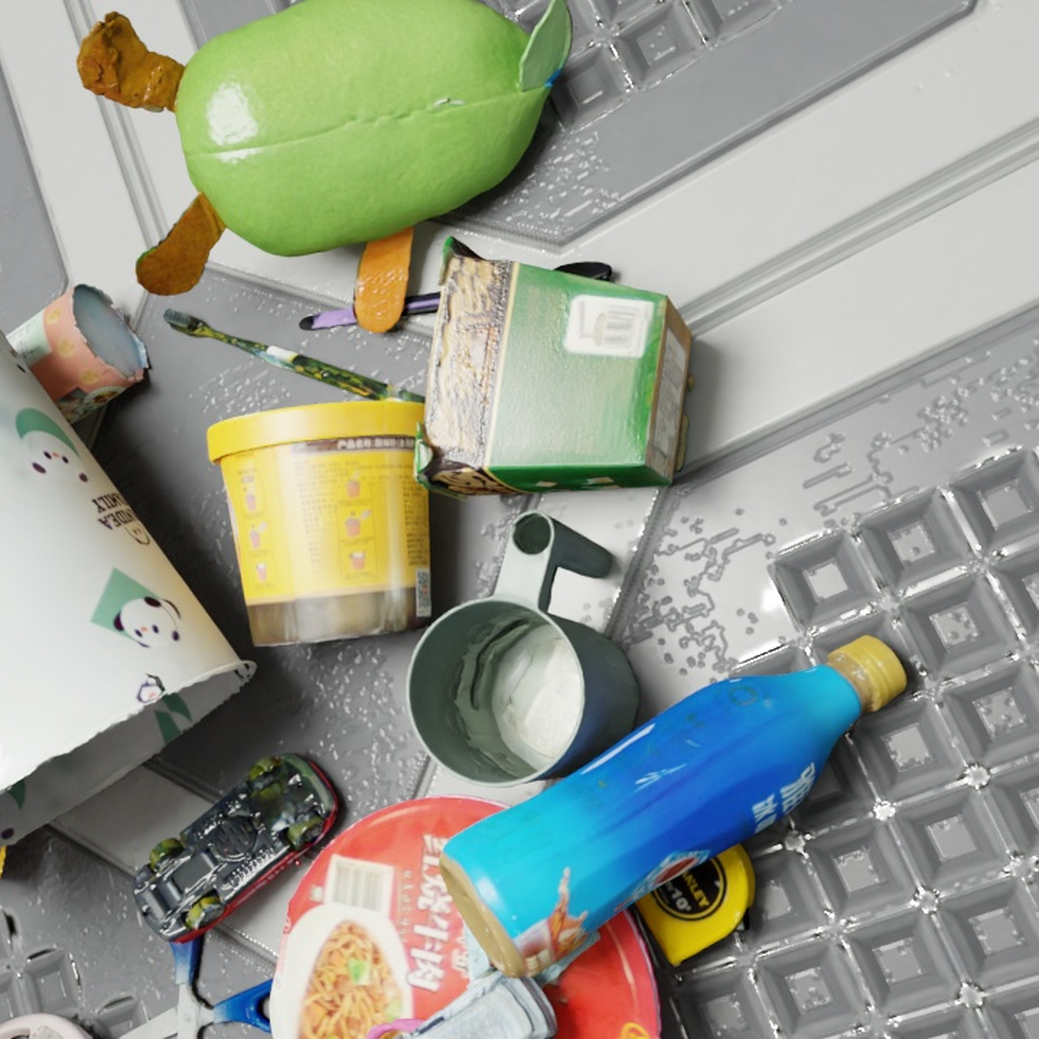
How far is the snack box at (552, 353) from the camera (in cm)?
63.3
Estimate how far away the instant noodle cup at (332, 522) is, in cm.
68.4
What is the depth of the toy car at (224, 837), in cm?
71.5
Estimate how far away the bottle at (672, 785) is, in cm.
57.0
